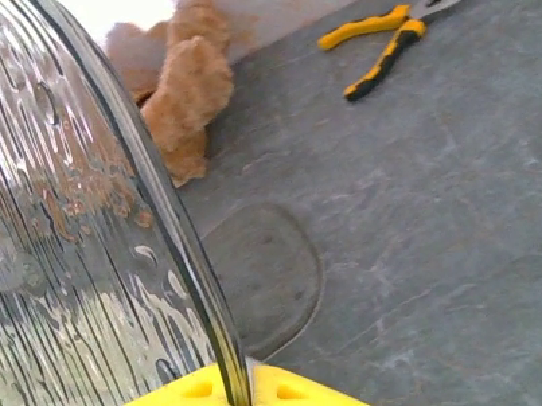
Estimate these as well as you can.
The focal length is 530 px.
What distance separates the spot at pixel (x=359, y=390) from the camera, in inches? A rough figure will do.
16
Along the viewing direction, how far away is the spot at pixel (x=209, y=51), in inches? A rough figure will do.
18
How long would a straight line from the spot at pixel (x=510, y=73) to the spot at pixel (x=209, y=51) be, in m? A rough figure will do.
0.26
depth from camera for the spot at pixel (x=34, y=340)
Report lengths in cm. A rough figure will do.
15
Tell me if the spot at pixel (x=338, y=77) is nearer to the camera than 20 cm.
No
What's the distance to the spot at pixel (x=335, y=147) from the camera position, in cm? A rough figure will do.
50
